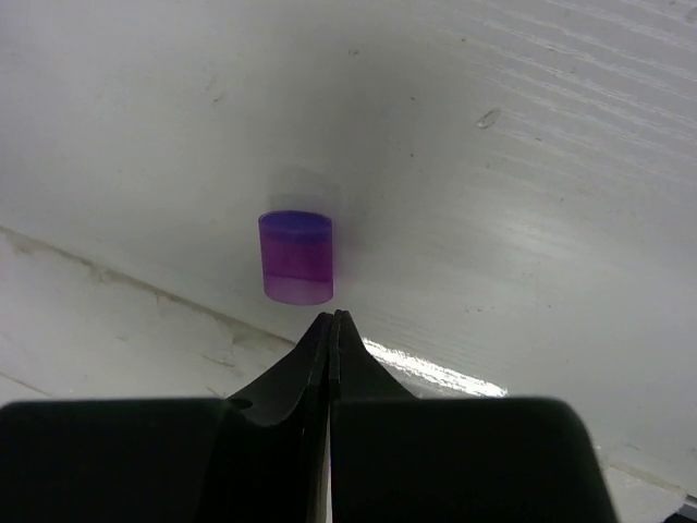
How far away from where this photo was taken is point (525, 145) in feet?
0.408

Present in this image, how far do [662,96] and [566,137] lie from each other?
2.3 cm

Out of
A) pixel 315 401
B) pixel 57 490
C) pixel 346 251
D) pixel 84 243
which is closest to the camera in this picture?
pixel 57 490

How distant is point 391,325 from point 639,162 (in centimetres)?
9.9

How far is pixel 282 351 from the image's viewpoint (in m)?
0.196

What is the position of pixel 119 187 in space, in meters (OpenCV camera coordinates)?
(-0.092, -0.030, 0.170)

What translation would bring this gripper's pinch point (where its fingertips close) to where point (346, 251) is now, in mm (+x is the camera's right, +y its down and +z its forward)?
(4, -24, 10)

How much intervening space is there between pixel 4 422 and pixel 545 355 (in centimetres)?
16.6

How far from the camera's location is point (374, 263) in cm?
15.9

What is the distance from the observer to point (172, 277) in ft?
0.621

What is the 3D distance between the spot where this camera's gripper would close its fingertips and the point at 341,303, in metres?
0.025

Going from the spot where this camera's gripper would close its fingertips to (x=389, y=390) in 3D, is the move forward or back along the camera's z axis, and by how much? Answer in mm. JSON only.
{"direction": "back", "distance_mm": 68}

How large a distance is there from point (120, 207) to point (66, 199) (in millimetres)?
27

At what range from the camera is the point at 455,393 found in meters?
0.184

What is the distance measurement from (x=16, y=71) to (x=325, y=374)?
0.159 metres

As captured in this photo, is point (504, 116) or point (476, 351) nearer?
point (504, 116)

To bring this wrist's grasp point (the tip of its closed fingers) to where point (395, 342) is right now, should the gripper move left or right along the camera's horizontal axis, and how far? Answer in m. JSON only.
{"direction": "right", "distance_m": 0.024}

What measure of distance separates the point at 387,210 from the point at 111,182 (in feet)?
0.363

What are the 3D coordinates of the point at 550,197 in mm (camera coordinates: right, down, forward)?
(61, -20, 130)

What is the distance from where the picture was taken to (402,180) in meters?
0.139

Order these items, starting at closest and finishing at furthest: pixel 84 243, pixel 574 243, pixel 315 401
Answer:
pixel 315 401 → pixel 574 243 → pixel 84 243

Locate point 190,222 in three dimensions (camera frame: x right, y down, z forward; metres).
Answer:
(-0.064, -0.017, 0.170)

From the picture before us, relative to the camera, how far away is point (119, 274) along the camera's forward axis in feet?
0.646

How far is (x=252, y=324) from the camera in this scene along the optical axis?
19.2 centimetres

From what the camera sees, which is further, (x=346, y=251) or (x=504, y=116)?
(x=346, y=251)

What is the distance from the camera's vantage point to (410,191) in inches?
5.54

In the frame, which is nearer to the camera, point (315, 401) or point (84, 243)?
point (315, 401)
